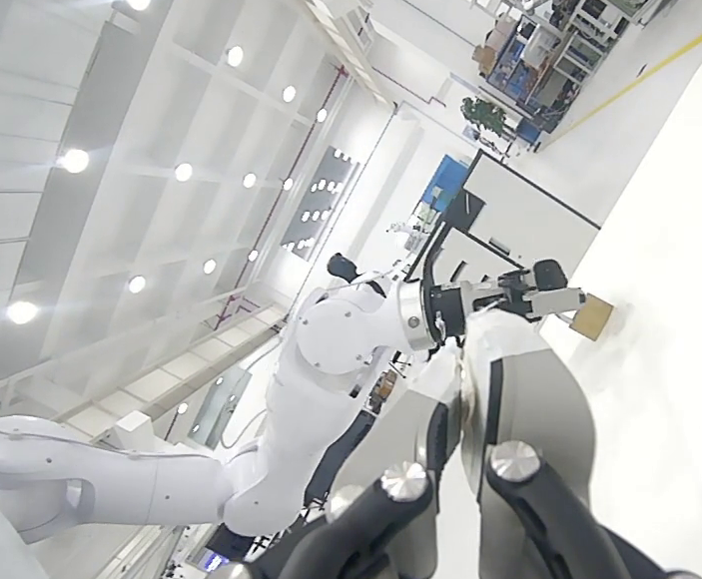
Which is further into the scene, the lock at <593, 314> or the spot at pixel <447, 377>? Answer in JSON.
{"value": "lock at <593, 314>"}
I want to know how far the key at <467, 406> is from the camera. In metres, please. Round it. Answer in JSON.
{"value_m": 0.11}
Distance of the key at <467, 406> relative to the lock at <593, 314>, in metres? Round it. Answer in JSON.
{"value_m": 0.44}
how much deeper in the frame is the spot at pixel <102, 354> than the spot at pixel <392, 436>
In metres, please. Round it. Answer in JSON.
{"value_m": 5.23}
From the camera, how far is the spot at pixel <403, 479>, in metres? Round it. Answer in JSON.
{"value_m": 0.09}
